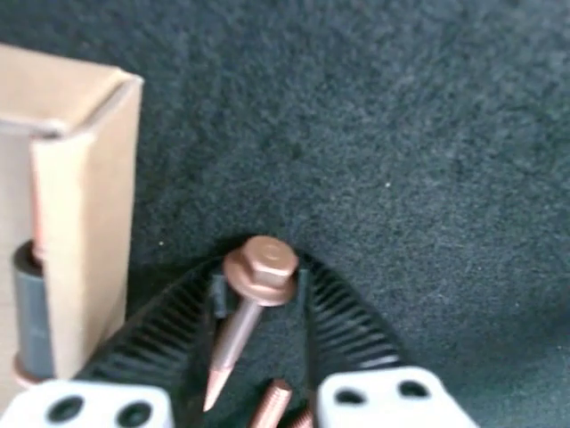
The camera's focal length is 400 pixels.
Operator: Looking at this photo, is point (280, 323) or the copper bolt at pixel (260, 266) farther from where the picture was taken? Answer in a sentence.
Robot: Of point (280, 323) and the copper bolt at pixel (260, 266), the one sitting further away is point (280, 323).
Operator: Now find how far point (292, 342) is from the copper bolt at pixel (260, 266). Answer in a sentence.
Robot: The direct distance between the copper bolt at pixel (260, 266) and point (292, 342) works out to 2.0 inches.
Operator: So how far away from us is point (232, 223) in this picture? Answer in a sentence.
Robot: The distance from the camera to point (232, 223) is 4.6 inches.
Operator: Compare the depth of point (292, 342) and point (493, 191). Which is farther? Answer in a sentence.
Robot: Of point (292, 342) and point (493, 191), the one sitting further away is point (292, 342).
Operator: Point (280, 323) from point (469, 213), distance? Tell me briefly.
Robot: Straight-line distance, point (280, 323) to point (469, 213): 2.8 inches.
